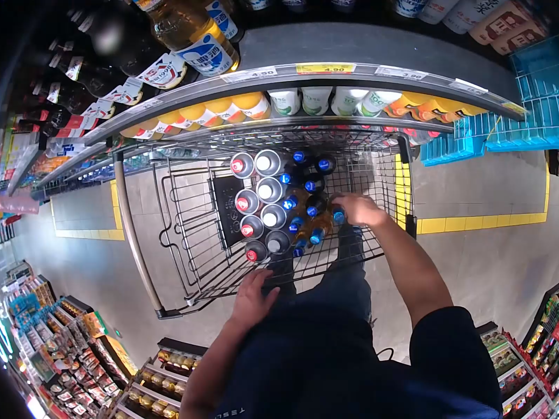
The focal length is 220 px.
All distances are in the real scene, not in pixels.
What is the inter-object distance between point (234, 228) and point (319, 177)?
1.051ft

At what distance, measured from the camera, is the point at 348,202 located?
519mm

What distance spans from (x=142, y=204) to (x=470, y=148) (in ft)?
6.48

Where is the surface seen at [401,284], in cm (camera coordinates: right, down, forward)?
(22.9, 14.2, 34.3)

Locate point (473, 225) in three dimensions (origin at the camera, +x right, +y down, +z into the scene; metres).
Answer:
(1.432, 0.102, 1.116)

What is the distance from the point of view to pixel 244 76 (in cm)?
31.0

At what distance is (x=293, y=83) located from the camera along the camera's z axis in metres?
0.34

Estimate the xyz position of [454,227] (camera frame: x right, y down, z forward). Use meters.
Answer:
(1.220, 0.109, 1.139)

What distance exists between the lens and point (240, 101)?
517 millimetres

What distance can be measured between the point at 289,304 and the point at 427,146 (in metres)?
0.96

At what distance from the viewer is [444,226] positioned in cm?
115.6

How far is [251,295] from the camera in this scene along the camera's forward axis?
0.44 m

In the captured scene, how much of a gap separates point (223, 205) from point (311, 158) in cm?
32.4

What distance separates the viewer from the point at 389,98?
44.7 cm

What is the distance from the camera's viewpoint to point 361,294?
50.3 cm

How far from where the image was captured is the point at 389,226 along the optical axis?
409 millimetres

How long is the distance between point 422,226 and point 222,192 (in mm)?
1245
